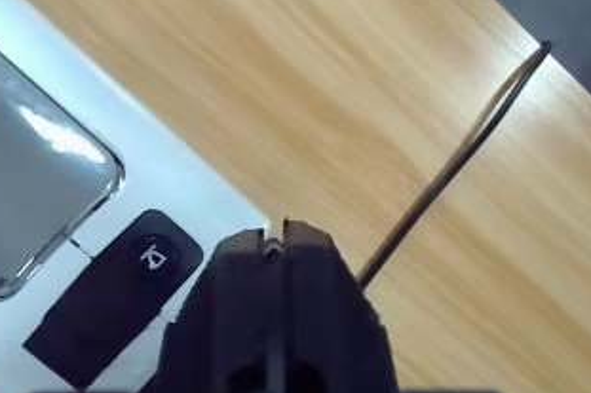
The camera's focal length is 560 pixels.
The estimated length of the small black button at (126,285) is 4.9 cm.
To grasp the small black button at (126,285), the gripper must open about 2.1 cm.
